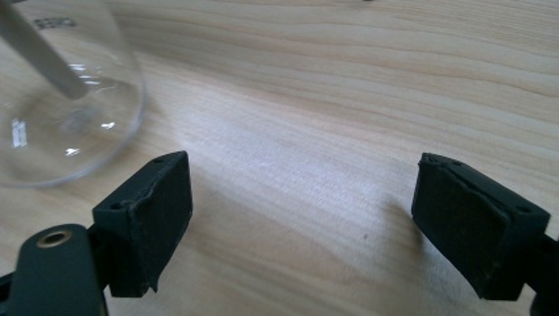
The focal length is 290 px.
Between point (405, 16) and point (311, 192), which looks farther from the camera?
point (405, 16)

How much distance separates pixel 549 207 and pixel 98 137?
0.183 meters

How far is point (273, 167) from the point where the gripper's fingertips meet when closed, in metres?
0.012

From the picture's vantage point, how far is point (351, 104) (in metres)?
0.130

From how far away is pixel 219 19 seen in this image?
6.34 inches

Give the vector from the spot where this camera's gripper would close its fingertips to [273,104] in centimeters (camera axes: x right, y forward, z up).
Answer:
(-1.1, 1.9, 3.1)

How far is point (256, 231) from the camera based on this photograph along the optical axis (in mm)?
104

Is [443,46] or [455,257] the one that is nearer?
[455,257]

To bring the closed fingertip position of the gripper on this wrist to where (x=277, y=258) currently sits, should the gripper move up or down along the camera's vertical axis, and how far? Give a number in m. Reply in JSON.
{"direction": "down", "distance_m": 0.028}

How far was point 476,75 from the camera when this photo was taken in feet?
0.453

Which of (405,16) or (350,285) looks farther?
(405,16)

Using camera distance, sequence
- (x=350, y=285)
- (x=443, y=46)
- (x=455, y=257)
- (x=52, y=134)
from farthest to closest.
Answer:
(x=443, y=46), (x=52, y=134), (x=350, y=285), (x=455, y=257)

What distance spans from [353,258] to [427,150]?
5.6 cm

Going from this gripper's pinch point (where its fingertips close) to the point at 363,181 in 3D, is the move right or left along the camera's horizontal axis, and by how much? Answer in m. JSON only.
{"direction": "right", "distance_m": 0.024}

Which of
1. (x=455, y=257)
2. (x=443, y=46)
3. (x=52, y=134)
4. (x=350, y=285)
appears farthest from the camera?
(x=443, y=46)

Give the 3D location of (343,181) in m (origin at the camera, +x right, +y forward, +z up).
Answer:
(0.025, 0.113, -0.009)

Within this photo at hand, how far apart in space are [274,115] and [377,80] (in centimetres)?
5.3

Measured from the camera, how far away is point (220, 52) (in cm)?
14.8

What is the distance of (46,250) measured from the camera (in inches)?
2.21

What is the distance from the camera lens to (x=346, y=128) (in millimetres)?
124

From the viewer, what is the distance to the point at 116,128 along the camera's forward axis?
0.415ft

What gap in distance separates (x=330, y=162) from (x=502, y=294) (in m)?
0.067

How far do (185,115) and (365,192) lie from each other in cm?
8.5

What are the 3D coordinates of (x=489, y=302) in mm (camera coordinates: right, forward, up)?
(64, 87, -44)

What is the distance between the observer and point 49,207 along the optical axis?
0.109 metres

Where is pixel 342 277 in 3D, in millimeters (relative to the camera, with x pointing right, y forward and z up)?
(21, 96, -40)

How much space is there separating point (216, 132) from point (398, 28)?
114 millimetres
